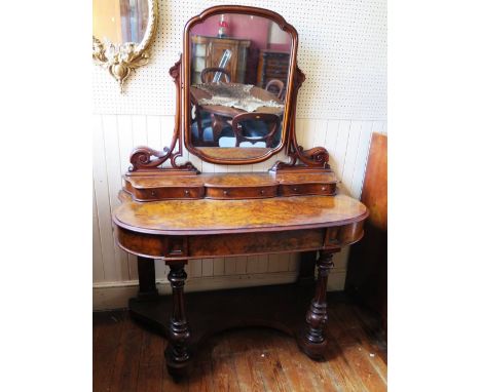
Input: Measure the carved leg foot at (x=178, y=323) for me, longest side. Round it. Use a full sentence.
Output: Tip to tip, the carved leg foot at (x=178, y=323) measures about 0.5 m.
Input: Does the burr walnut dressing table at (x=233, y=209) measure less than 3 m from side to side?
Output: Yes
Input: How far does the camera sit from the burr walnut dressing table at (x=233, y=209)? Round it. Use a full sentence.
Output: The picture puts the burr walnut dressing table at (x=233, y=209) at a depth of 2.0 m.
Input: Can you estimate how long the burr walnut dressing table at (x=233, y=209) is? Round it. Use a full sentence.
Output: The span of the burr walnut dressing table at (x=233, y=209) along its longest direction is 1.8 m.
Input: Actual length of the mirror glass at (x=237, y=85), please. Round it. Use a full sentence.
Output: At its longest, the mirror glass at (x=237, y=85) measures roughly 0.7 m.
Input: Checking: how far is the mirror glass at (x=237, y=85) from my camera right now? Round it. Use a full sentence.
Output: The mirror glass at (x=237, y=85) has a depth from the camera of 2.1 m.
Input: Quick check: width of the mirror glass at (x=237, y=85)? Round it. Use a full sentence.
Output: The mirror glass at (x=237, y=85) has a width of 0.5 m.
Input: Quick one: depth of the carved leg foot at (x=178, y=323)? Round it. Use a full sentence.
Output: The carved leg foot at (x=178, y=323) has a depth from the camera of 1.9 m.
